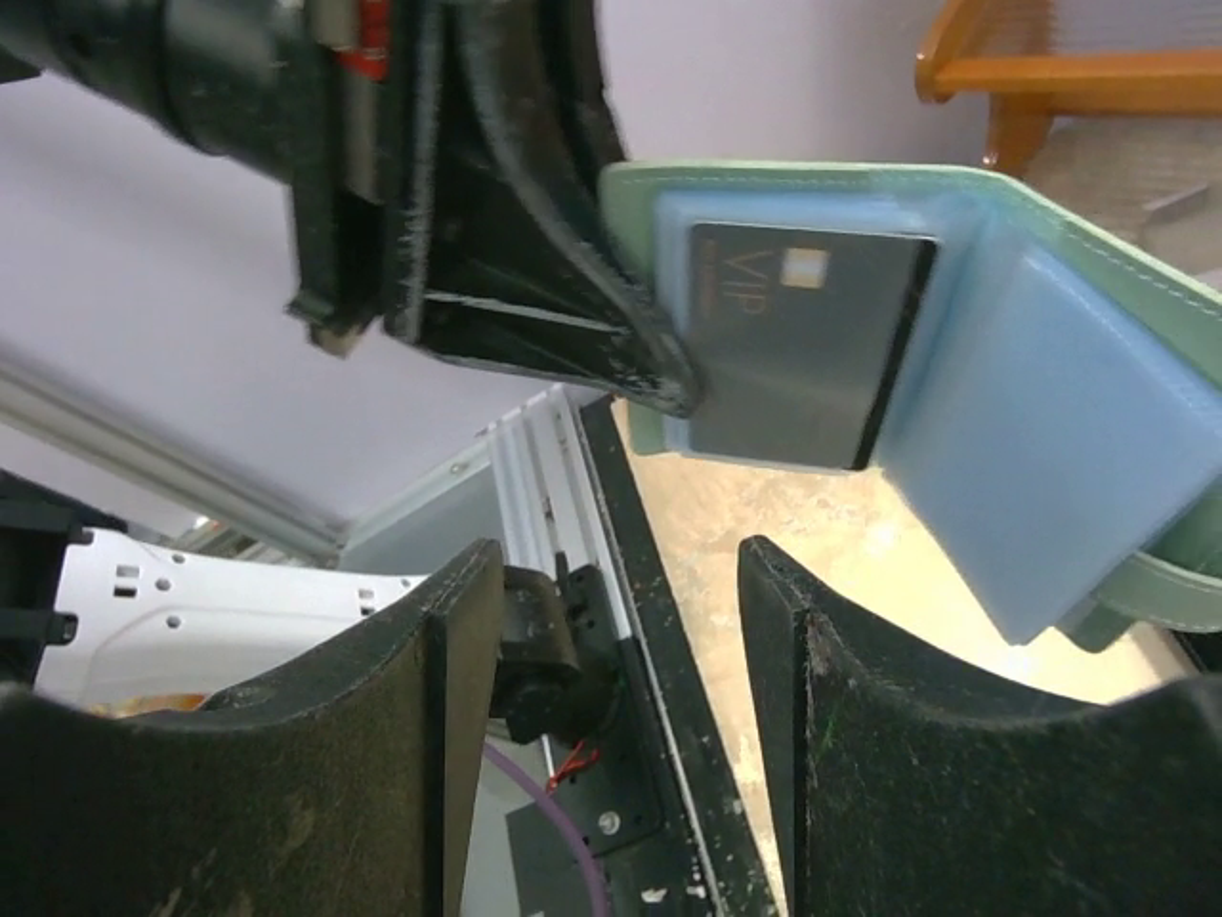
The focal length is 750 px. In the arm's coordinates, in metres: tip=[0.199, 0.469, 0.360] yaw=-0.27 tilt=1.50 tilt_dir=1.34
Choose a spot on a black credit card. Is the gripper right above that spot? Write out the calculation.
Black credit card: at (804, 344)
Spot straight below the gripper: (944, 813)
Error right in the image ≈ 0.038 m (measured parallel to the ground, though from here the point appears left of the landing spot)
Error up in the image ≈ 0.058 m
Image right, in the arm's axes = (cos(yaw), sin(yaw)) = (cos(-0.27), sin(-0.27)) = (0.964, -0.267)
Image up, in the arm's axes = (-sin(yaw), cos(yaw)) = (0.267, 0.964)
Move = error right × image right + error up × image up = 0.038 × (0.964, -0.267) + 0.058 × (0.267, 0.964) = (0.052, 0.046) m
Target = tip + move = (0.199, 0.469) + (0.052, 0.046) = (0.251, 0.515) m
Length of the move = √(0.052² + 0.046²) = 0.069 m
Lined up (within 0.02 m)? 0.069 ≥ 0.02, so no
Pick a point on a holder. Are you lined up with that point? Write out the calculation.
Holder: at (1070, 440)
Spot straight below the gripper: (944, 813)
Error right in the image ≈ 0.084 m
Error up in the image ≈ 0.018 m
Image right, in the arm's axes = (cos(yaw), sin(yaw)) = (cos(-0.27), sin(-0.27)) = (0.964, -0.267)
Image up, in the arm's axes = (-sin(yaw), cos(yaw)) = (0.267, 0.964)
Move = error right × image right + error up × image up = 0.084 × (0.964, -0.267) + 0.018 × (0.267, 0.964) = (0.086, -0.005) m
Target = tip + move = (0.199, 0.469) + (0.086, -0.005) = (0.285, 0.464) m
Length of the move = √(0.086² + (-0.005)²) = 0.086 m
Lined up (within 0.02 m)? 0.086 ≥ 0.02, so no
